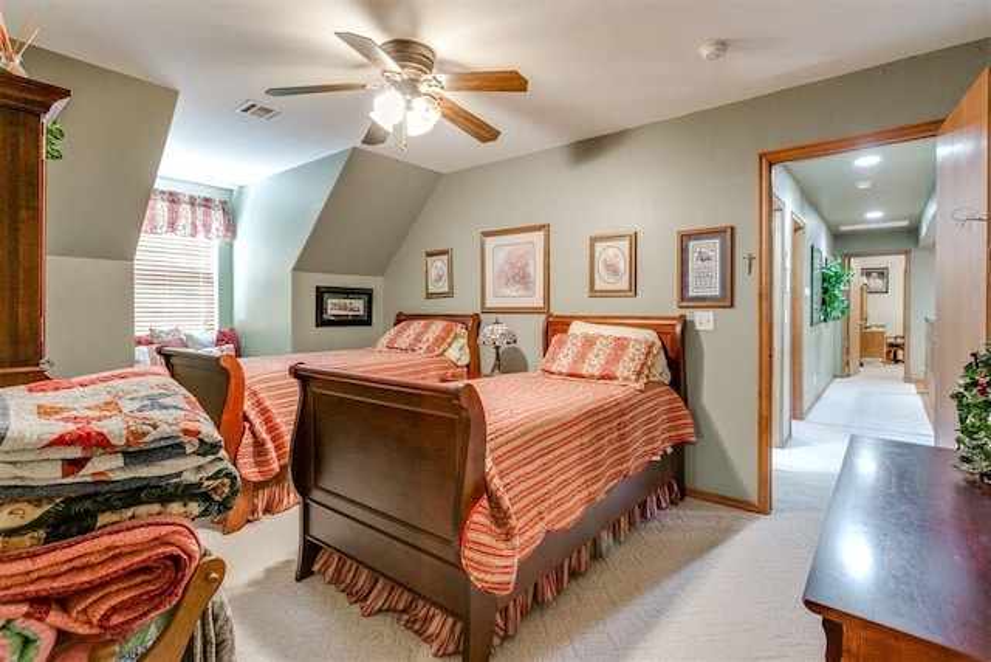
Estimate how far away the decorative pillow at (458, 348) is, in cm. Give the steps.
Edges: (462, 331), (462, 366)
Real size: about 30.1 cm
Size in pixels = 366 - 331 = 35 px
Focal length: about 490 px
Depth = focal length * real size / size in pixels = 490 * 30.1 / 35 = 421.4 cm
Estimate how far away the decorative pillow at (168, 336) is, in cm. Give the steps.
Edges: (151, 338), (185, 337)
Real size: about 30.9 cm
Size in pixels = sqrt((185 - 151)^2 + (338 - 337)^2) = 34 px
Depth = focal length * real size / size in pixels = 490 * 30.9 / 34 = 445.3 cm
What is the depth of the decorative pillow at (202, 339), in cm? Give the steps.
Edges: (183, 334), (216, 334)
Real size: about 32.0 cm
Size in pixels = 216 - 183 = 33 px
Depth = focal length * real size / size in pixels = 490 * 32.0 / 33 = 475.2 cm
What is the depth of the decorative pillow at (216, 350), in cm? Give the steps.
Edges: (196, 350), (235, 350)
Real size: about 38.5 cm
Size in pixels = 235 - 196 = 39 px
Depth = focal length * real size / size in pixels = 490 * 38.5 / 39 = 483.7 cm
